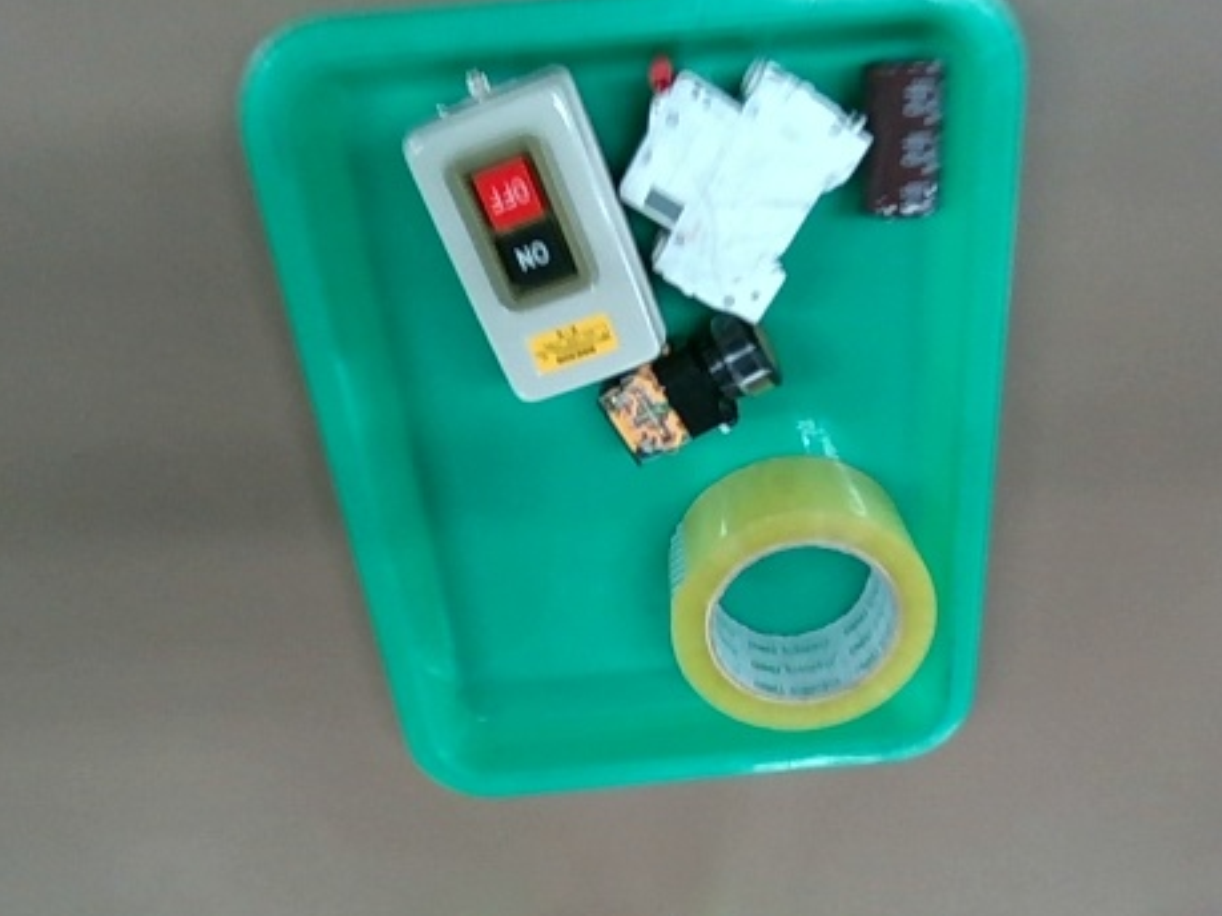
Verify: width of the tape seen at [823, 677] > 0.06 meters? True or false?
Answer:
true
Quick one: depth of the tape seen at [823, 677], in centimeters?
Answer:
That's 46.0 centimeters.
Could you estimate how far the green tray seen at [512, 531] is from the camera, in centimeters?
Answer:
It's about 45.4 centimeters away.
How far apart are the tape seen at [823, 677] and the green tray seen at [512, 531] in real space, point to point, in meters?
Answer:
Approximately 0.152 meters.
